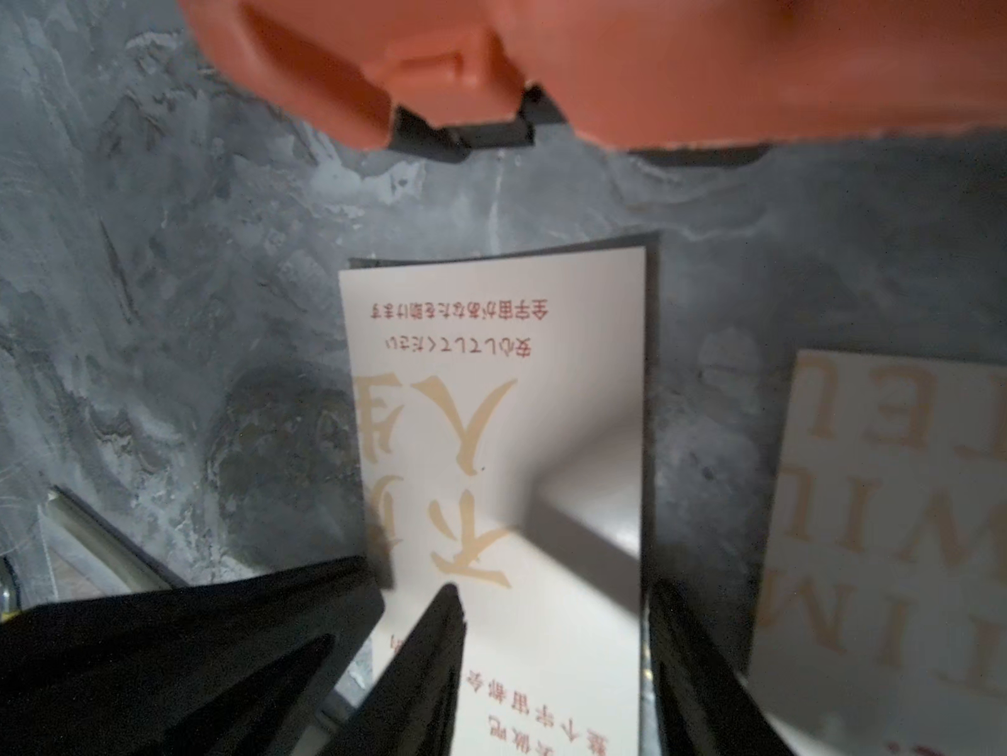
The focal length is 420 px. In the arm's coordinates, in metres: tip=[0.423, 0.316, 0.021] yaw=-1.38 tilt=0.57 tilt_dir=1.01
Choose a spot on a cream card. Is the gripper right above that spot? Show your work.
Cream card: pixel (498, 350)
Spot straight below the gripper: (580, 582)
Gap right in the image ≈ -0.023 m
Gap up in the image ≈ 0.053 m
Image right, in the arm's axes = (cos(yaw), sin(yaw)) = (cos(-1.38), sin(-1.38)) = (0.190, -0.982)
Image up, in the arm's axes = (-sin(yaw), cos(yaw)) = (0.982, 0.190)
Move = gap right · image right + gap up · image up = -0.023 · (0.190, -0.982) + 0.053 · (0.982, 0.190) = (0.048, 0.033) m
New position = tip + move = (0.423, 0.316) + (0.048, 0.033) = (0.471, 0.349) m
Length of the move = √(0.048² + 0.033²) = 0.058 m
Lined up (within 0.02 m)? 0.058 ≥ 0.02, so no
